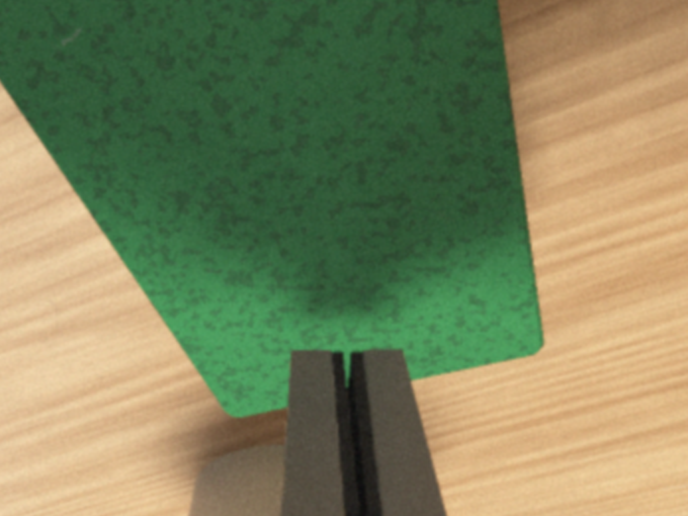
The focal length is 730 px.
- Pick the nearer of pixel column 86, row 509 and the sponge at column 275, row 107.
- The sponge at column 275, row 107.
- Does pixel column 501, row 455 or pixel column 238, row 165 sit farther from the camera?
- Pixel column 501, row 455.
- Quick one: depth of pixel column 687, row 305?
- About 19.6 cm.
